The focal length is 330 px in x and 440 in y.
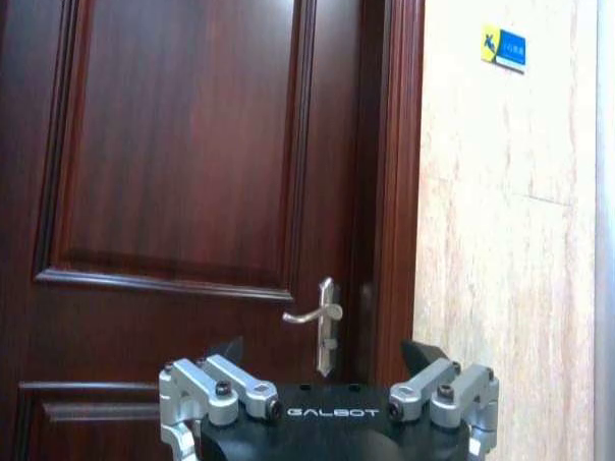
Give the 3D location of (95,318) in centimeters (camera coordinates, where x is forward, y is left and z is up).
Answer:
(54.3, 35.0, -10.8)

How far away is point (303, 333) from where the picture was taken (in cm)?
63.7

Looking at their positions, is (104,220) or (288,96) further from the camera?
(288,96)

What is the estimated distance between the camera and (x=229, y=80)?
638 mm

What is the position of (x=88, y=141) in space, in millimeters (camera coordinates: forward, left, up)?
(562, 372, 113)

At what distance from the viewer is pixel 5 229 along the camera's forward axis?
519 mm

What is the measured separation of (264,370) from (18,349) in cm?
38.7

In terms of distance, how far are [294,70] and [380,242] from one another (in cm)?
31.3

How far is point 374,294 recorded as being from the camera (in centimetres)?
59.6

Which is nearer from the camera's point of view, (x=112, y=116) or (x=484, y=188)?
(x=112, y=116)

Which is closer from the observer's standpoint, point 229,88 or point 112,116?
point 112,116

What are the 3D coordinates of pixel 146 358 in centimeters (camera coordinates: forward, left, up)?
(55.9, 27.3, -16.3)

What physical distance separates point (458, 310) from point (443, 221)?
13.3 cm

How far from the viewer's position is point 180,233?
1.949 feet

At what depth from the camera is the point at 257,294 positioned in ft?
2.033

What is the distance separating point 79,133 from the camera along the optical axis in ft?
1.834

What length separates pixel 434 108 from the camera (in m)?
0.655

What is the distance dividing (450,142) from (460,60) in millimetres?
135

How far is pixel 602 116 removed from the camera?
773 mm

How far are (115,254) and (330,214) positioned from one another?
0.395 metres

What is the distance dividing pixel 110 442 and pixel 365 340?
0.447 m
